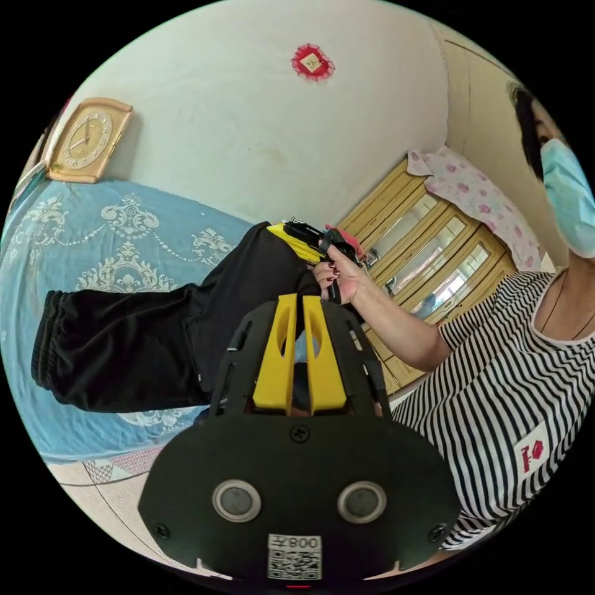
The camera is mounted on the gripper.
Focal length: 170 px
<question>closest to cam between the point at (252, 165) and the point at (374, 185)?</question>
<answer>point at (252, 165)</answer>
<question>For this image, determine the depth of the point at (362, 214). (in feet) Number only.</question>
<answer>5.4</answer>
<question>Looking at this photo, what's the depth of the point at (433, 284)? (in feet) Number only.</question>
<answer>4.5</answer>
<question>Depth reading at the point at (431, 175)? (in feet) Number only.</question>
<answer>3.9</answer>
